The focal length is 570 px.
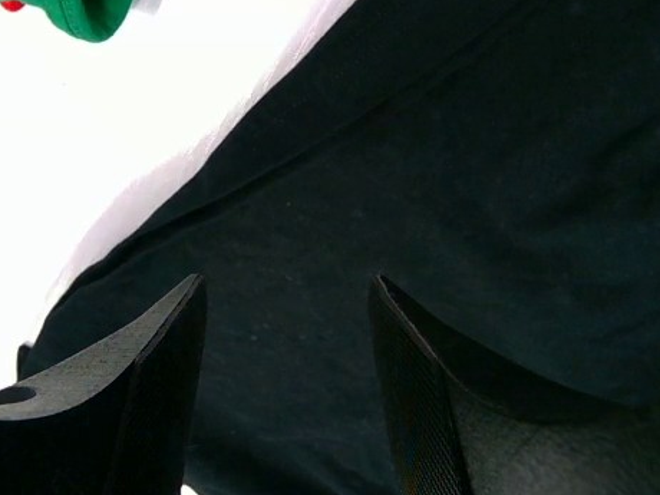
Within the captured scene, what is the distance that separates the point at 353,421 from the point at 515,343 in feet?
0.276

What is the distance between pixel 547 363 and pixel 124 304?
0.599ft

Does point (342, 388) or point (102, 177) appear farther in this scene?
point (342, 388)

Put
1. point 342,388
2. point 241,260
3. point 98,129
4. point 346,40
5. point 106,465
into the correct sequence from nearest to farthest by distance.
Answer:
point 106,465 → point 346,40 → point 98,129 → point 241,260 → point 342,388

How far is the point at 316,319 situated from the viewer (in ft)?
0.787

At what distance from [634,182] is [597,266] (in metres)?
0.034

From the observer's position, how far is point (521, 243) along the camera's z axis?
0.209 m

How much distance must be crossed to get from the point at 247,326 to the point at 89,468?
18.3 centimetres

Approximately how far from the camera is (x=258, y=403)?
27.0 cm

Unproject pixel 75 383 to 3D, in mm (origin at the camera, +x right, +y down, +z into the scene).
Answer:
(-37, 20, 79)

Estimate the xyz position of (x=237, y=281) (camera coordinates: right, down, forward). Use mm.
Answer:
(-39, 14, 235)

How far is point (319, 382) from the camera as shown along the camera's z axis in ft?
0.848

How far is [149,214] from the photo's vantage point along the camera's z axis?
22.0cm

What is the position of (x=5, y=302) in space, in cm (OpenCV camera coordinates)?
(-15.2, 2.6, 25.4)

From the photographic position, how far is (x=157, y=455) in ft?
0.313

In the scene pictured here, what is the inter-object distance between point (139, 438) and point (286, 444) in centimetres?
20.8

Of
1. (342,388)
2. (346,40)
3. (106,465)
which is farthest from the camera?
(342,388)

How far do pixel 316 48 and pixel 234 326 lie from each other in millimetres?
127

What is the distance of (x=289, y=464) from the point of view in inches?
11.35

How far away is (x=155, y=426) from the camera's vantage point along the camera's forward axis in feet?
0.308

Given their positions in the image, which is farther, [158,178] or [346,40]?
[158,178]

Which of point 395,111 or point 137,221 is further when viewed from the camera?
point 137,221

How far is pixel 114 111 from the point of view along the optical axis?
197 mm
